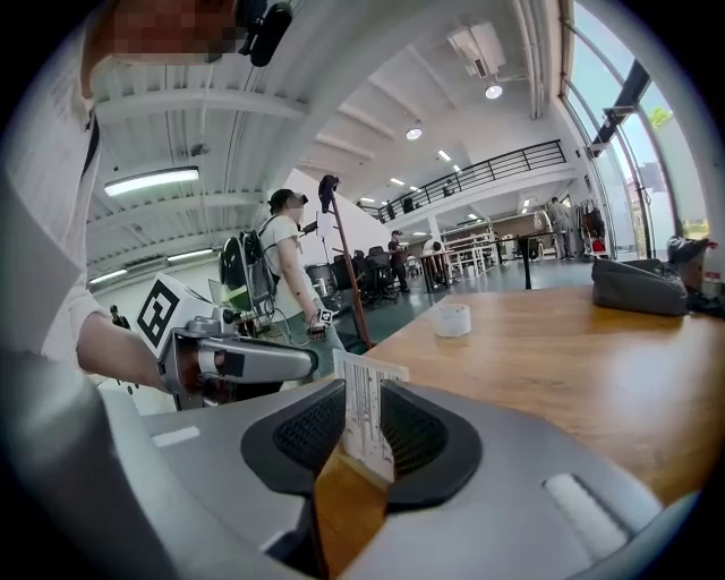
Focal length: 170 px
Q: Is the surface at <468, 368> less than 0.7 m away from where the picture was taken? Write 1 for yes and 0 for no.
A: 1
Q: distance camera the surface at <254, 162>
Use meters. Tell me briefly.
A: 1.79 m.
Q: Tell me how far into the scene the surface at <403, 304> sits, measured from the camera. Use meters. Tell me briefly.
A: Roughly 2.77 m from the viewpoint.
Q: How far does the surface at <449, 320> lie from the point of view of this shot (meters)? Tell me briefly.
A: Roughly 0.42 m.
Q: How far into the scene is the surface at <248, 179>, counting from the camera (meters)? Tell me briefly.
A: It's 2.09 m away.
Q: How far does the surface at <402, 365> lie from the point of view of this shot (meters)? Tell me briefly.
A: Roughly 0.36 m.
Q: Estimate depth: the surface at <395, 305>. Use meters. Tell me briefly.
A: Maybe 2.85 m.
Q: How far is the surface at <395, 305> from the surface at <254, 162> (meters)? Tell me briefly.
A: 3.07 m or so.
